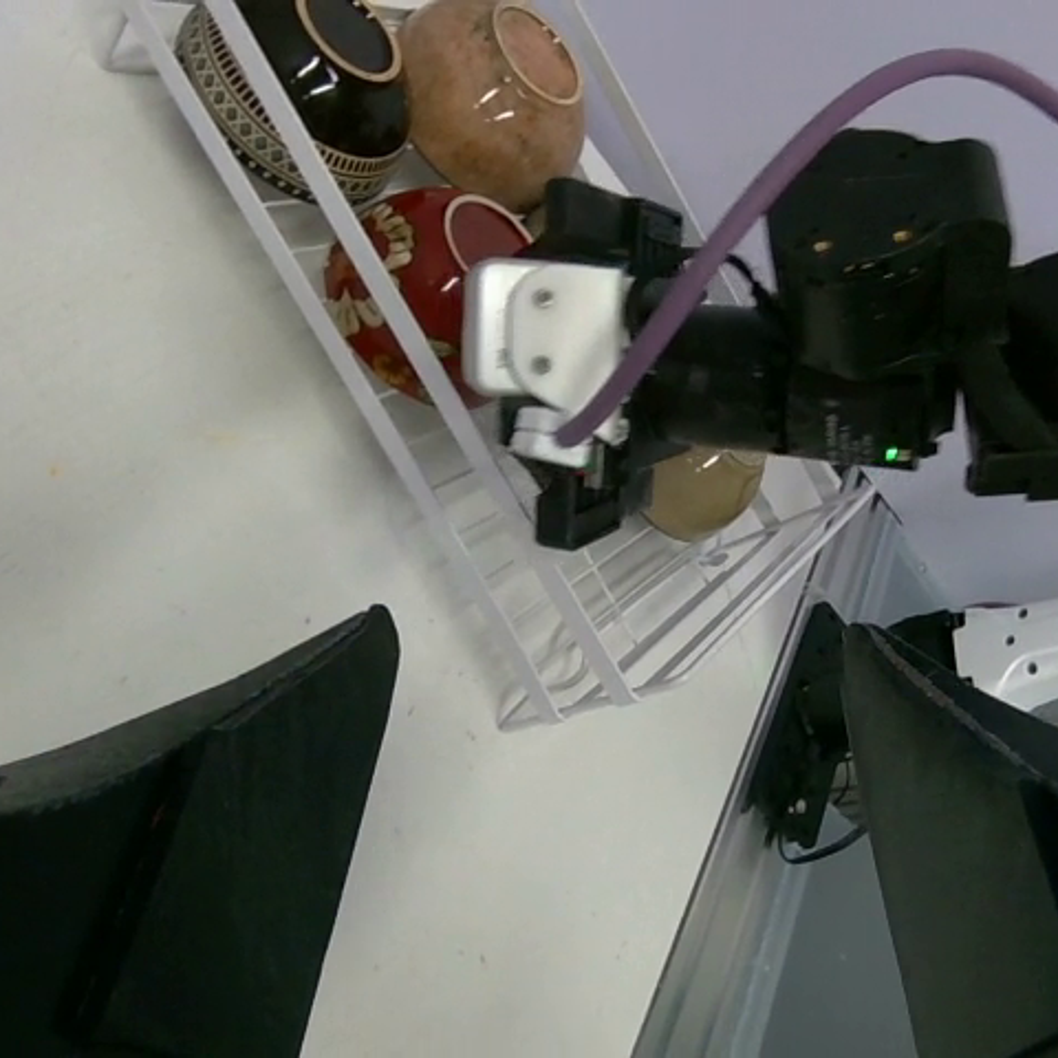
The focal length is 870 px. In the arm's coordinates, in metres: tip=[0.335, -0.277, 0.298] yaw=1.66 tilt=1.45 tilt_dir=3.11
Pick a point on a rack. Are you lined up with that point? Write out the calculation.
Rack: at (633, 583)
Where the gripper would land if lowered straight down: (133, 840)
Error right in the picture ≈ 0.254 m
Error up in the picture ≈ 0.198 m
Picture right, in the arm's axes = (cos(yaw), sin(yaw)) = (cos(1.66), sin(1.66)) = (-0.089, 0.996)
Picture up, in the arm's axes = (-sin(yaw), cos(yaw)) = (-0.996, -0.089)
Move = error right × picture right + error up × picture up = 0.254 × (-0.089, 0.996) + 0.198 × (-0.996, -0.089) = (-0.220, 0.235) m
Target = tip + move = (0.335, -0.277) + (-0.220, 0.235) = (0.115, -0.042) m
Distance to move = √((-0.220)² + 0.235²) = 0.322 m
Lined up (within 0.02 m)? 0.322 ≥ 0.02, so no
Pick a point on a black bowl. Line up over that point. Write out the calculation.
Black bowl: at (333, 56)
Where the gripper would land if lowered straight down: (133, 840)
Error right in the picture ≈ -0.040 m (measured parallel to the ground, though from here the point appears right of the landing spot)
Error up in the picture ≈ 0.321 m
Picture right, in the arm's axes = (cos(yaw), sin(yaw)) = (cos(1.66), sin(1.66)) = (-0.089, 0.996)
Picture up, in the arm's axes = (-sin(yaw), cos(yaw)) = (-0.996, -0.089)
Move = error right × picture right + error up × picture up = -0.040 × (-0.089, 0.996) + 0.321 × (-0.996, -0.089) = (-0.316, -0.068) m
Target = tip + move = (0.335, -0.277) + (-0.316, -0.068) = (0.019, -0.345) m
Distance to move = √((-0.316)² + (-0.068)²) = 0.323 m
Lined up to begin with (within 0.02 m)? 0.323 ≥ 0.02, so no
